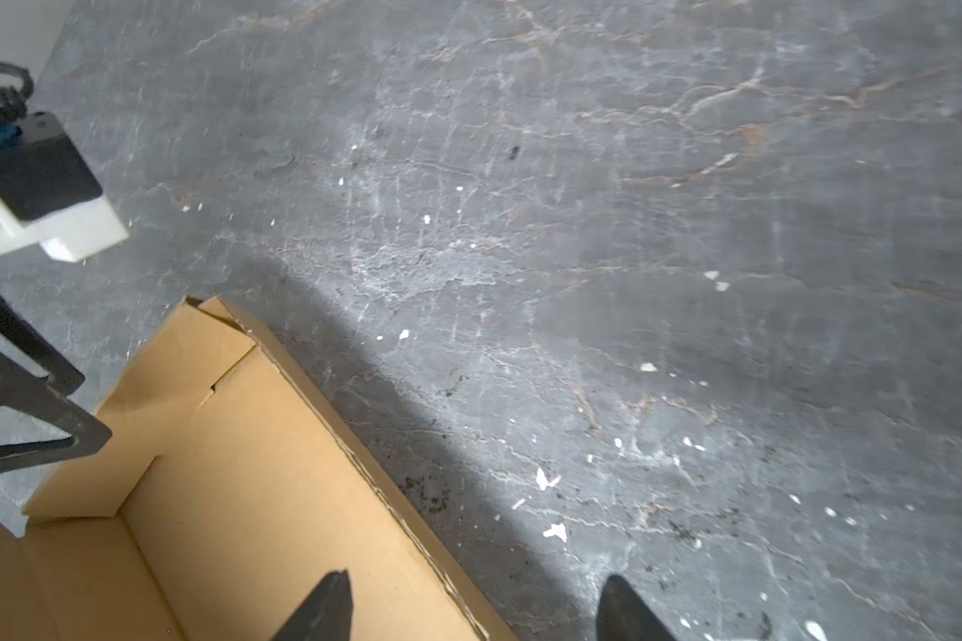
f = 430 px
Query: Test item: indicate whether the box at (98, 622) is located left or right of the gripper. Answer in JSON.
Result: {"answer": "left"}
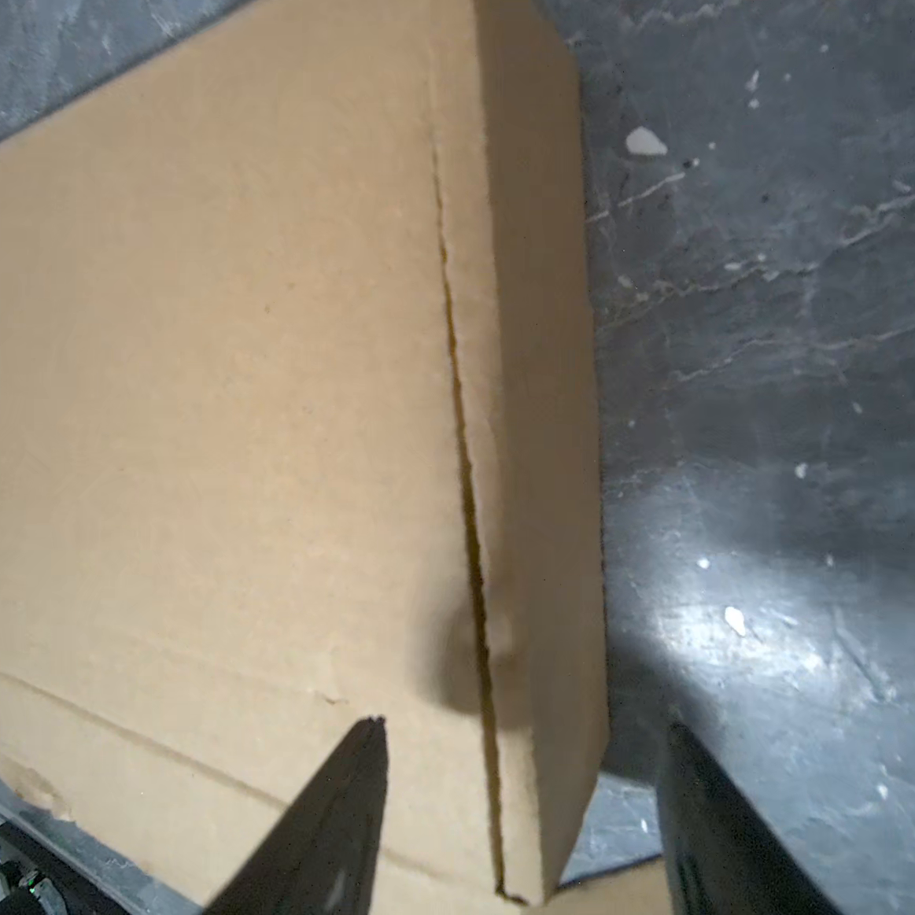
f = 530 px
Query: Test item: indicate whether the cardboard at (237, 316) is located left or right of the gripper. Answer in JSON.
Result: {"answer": "left"}
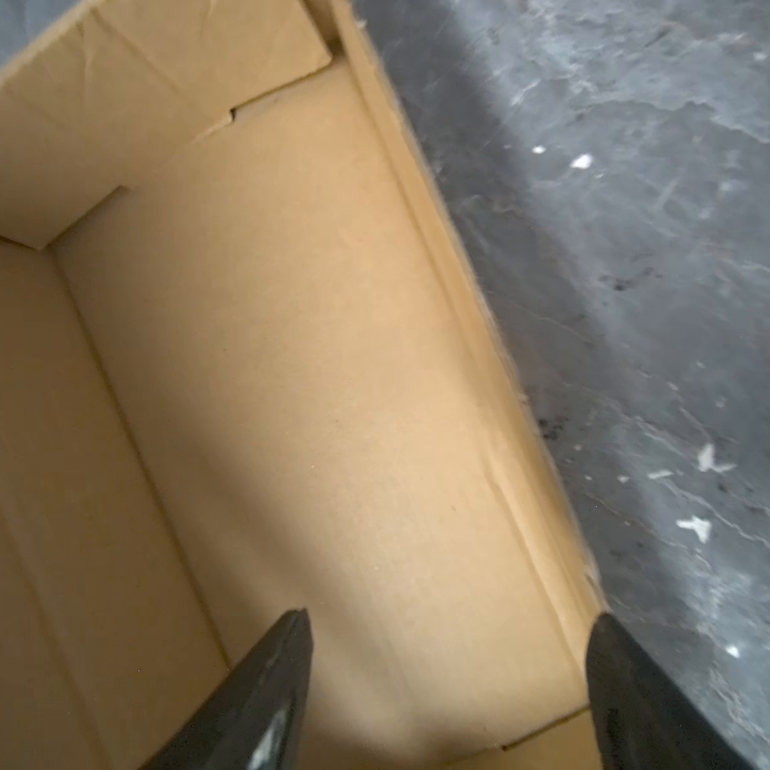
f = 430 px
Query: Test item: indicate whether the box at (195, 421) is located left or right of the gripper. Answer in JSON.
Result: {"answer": "left"}
